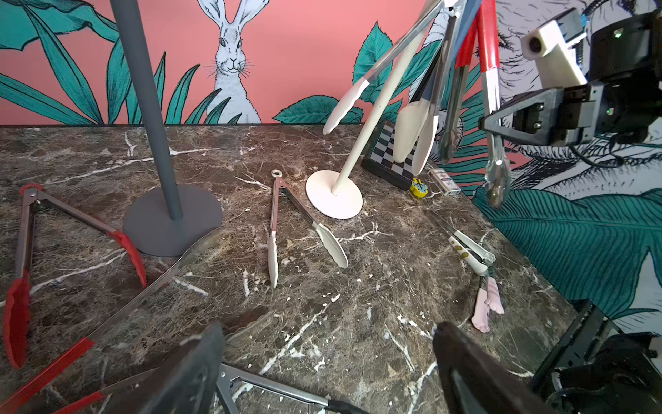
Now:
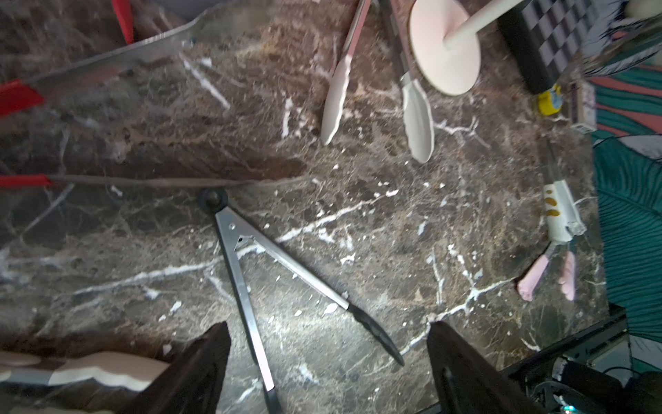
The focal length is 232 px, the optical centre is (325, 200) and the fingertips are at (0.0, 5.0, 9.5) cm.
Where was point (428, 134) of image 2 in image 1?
[340, 249]
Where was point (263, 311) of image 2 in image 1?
out of view
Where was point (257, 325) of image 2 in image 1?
out of view
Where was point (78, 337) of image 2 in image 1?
out of view
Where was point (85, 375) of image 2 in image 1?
out of view
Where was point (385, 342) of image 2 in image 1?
out of view
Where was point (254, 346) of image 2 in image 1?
out of view
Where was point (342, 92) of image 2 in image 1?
[274, 251]
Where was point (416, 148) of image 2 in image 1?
[338, 260]
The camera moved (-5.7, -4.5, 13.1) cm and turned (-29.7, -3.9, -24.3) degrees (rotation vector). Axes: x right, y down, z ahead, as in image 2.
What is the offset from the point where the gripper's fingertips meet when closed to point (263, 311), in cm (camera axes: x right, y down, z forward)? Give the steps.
Same point in image 1: out of view, so can't triangulate
Depth by eye ≈ 21.5 cm
Right of the camera ≈ -5.7 cm
Down from the camera ≈ 9.6 cm
From the fingertips = (right, down, depth) − fingertips = (-5.7, 9.6, 21.5) − (0.0, 5.0, 9.5) = (-5.7, 4.6, 12.0) cm
Would the fingertips close on that exact spot? no
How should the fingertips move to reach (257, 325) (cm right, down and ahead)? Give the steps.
Same point in image 1: out of view, so can't triangulate
Depth by eye ≈ 19.2 cm
Right of the camera ≈ -5.6 cm
Down from the camera ≈ 9.7 cm
From the fingertips = (right, down, depth) − fingertips = (-5.6, 9.7, 19.2) − (0.0, 5.0, 9.5) = (-5.6, 4.7, 9.7) cm
Would the fingertips close on that exact spot? no
